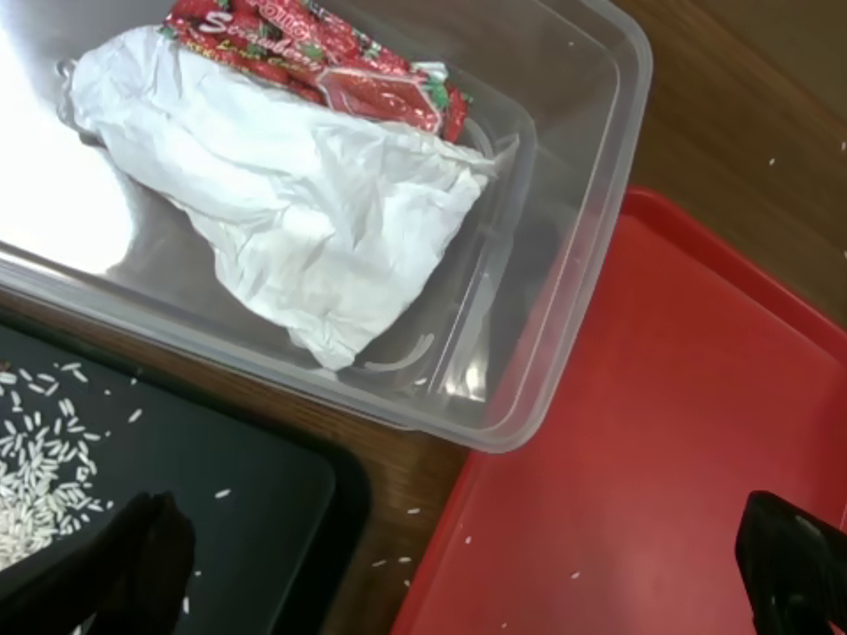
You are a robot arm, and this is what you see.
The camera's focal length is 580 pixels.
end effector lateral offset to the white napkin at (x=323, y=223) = left: 6.3cm
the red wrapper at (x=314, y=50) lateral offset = left: 6.9cm
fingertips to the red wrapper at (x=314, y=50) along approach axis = 22.0cm
